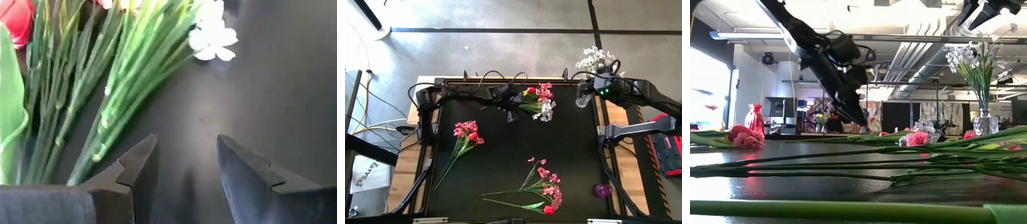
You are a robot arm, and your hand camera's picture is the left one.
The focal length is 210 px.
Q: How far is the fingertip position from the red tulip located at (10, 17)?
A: 16.4 cm.
